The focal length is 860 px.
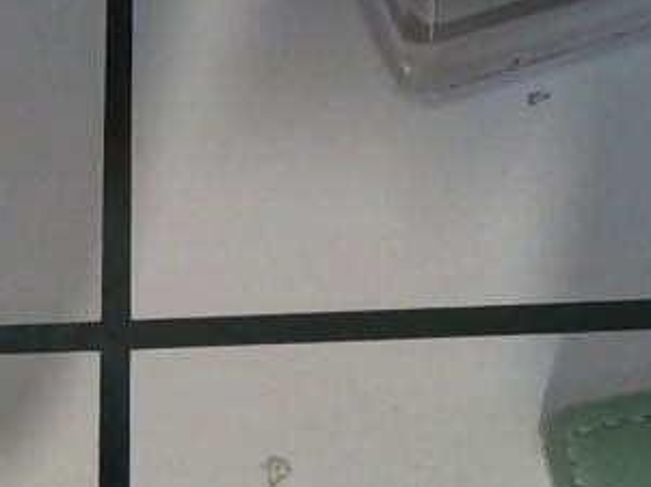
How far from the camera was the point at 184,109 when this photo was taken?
0.396ft

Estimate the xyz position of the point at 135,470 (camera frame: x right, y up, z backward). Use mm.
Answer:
(-24, -28, -103)

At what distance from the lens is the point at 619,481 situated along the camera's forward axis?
10.5cm

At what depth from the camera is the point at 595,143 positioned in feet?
0.399

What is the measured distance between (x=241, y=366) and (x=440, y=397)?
0.083 ft

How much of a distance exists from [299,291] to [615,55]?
0.183 ft

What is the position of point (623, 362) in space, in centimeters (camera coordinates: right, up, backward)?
(3.7, -1.5, -11.1)

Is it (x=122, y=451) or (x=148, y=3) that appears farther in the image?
(x=148, y=3)

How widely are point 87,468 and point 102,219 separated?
3.3 centimetres

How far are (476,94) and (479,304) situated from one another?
0.099 feet

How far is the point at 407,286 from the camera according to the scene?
0.113 m

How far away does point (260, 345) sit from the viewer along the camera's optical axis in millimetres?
109

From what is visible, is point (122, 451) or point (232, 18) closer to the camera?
point (122, 451)

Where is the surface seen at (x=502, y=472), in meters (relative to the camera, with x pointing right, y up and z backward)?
(0.021, -0.028, -0.105)

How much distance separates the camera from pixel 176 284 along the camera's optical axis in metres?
0.111

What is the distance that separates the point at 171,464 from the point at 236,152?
0.043 m

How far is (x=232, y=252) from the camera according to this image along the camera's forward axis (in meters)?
0.113

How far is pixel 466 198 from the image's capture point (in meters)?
0.118

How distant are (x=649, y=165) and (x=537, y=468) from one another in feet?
0.144

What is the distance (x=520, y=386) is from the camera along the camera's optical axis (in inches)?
4.30
